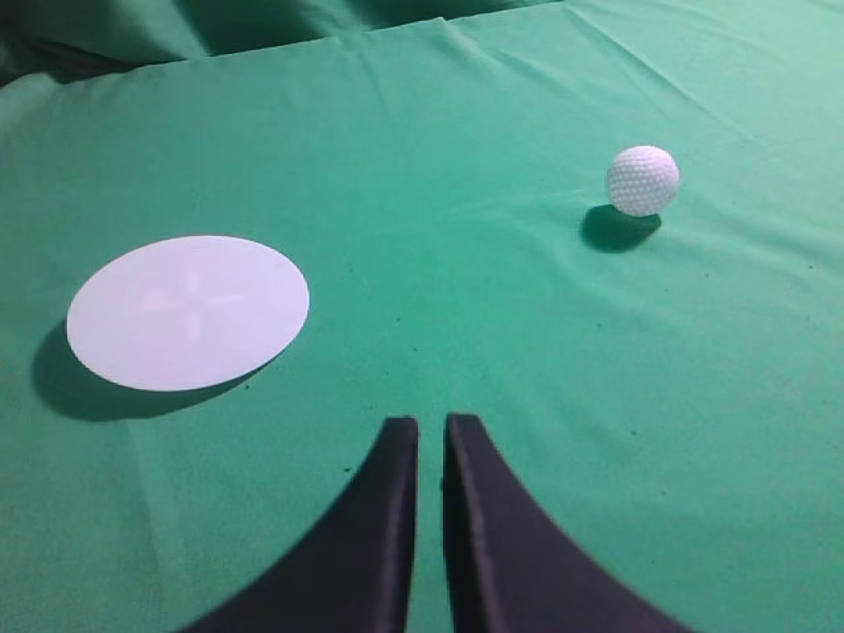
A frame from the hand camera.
[request] To find the ball in a copy of this photo flipped top-to-bottom, should you look on the left or right?
[reply] right
[request] Is there more horizontal room between the ball and the right edge of the photo than between it and the left edge?
[reply] no
